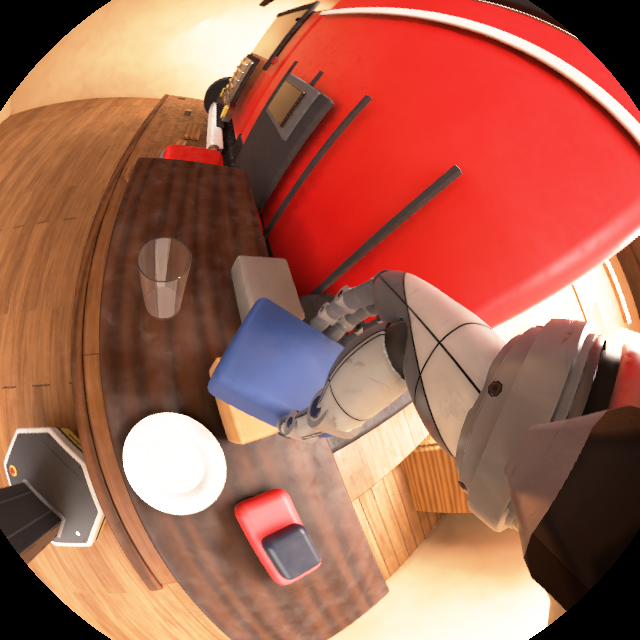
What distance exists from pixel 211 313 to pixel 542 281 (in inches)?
21.32

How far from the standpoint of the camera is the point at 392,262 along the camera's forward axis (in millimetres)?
435

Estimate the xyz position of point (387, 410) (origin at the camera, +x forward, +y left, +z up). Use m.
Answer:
(0.923, -0.295, -0.395)

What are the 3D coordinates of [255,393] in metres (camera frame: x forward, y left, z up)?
(0.152, 0.045, -0.052)

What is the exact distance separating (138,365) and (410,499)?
2.250 meters

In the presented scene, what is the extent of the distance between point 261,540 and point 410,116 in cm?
80.8

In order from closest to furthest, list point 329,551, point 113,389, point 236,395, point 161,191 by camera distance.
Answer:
point 236,395, point 113,389, point 329,551, point 161,191

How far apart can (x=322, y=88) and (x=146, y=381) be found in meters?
0.974

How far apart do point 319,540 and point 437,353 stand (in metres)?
0.441

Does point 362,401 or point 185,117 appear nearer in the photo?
point 362,401

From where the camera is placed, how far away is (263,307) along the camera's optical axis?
0.189 meters

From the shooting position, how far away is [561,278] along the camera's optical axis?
203 millimetres

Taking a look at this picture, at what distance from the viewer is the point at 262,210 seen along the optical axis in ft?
2.800

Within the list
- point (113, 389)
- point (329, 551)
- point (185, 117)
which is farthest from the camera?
point (185, 117)

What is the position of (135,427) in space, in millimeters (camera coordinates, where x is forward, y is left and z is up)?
(212, 244, -142)

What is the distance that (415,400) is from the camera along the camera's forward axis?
0.220ft

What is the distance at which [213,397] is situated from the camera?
31.3 centimetres

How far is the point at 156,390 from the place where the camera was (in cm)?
26.5

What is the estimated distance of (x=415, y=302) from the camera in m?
0.086

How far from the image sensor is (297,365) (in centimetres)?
18.0

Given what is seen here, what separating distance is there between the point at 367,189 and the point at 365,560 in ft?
2.691

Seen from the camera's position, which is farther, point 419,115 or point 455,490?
point 455,490

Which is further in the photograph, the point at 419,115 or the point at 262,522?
the point at 419,115
